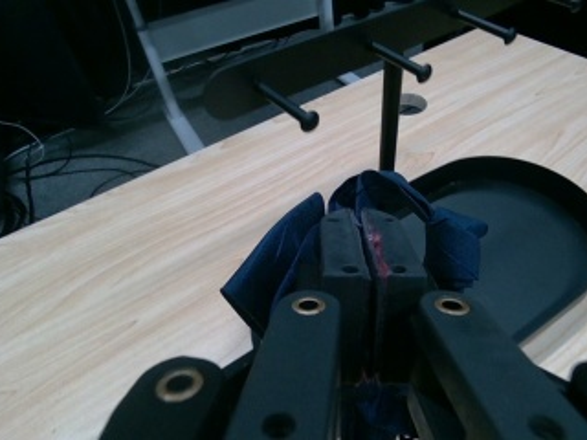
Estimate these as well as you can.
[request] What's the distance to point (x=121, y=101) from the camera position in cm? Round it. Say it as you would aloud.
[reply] One hundred seventy-nine centimetres
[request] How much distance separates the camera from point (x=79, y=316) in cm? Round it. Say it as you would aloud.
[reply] Thirty-four centimetres
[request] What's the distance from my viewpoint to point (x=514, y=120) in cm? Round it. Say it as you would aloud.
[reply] Forty-four centimetres
